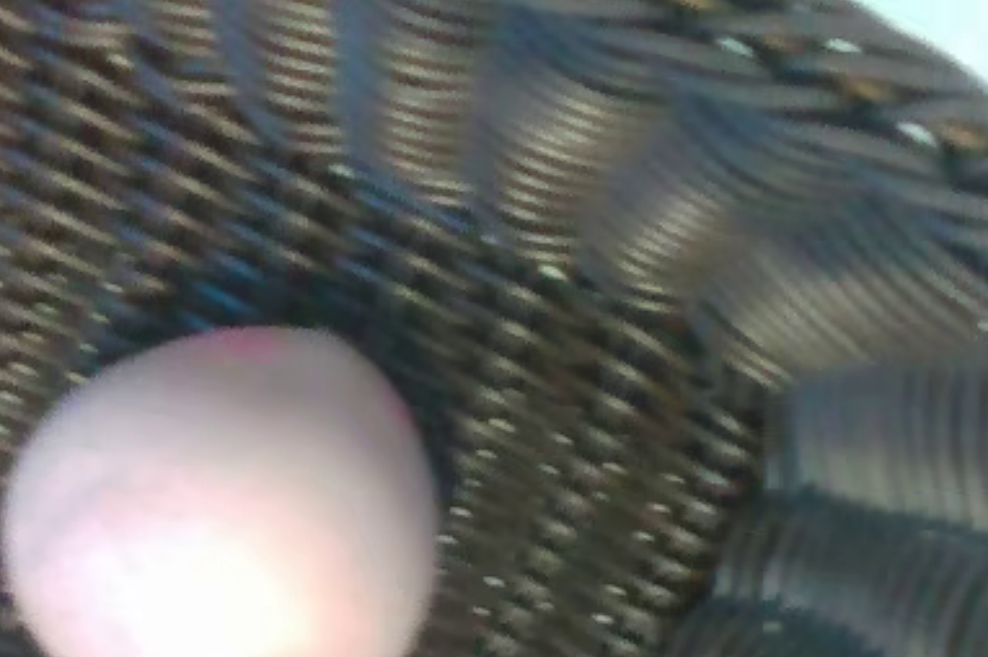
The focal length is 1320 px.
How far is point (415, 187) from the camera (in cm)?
22.7
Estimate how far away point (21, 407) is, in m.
0.239
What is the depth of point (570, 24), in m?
0.165
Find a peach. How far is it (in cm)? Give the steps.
Location: (218, 534)
Opposite edges: (1, 531), (435, 531)
Size in pixels = 435 - 1 = 434 px
Real size ≈ 6.6 cm
Depth = focal length * real size / size in pixels = 1320 * 6.6 / 434 = 20.1 cm
